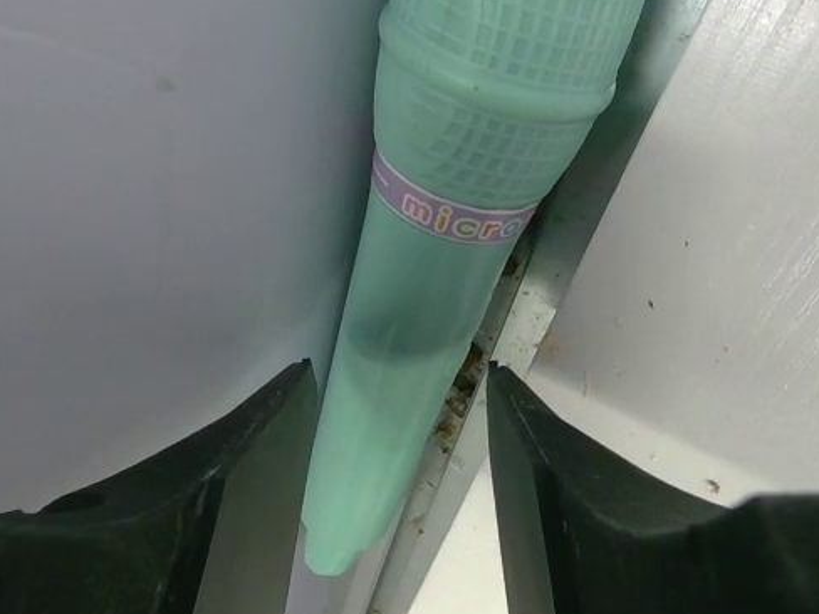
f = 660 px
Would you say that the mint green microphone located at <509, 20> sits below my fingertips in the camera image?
nope
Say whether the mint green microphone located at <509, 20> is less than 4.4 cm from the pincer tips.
nope
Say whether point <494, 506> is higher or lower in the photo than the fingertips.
lower
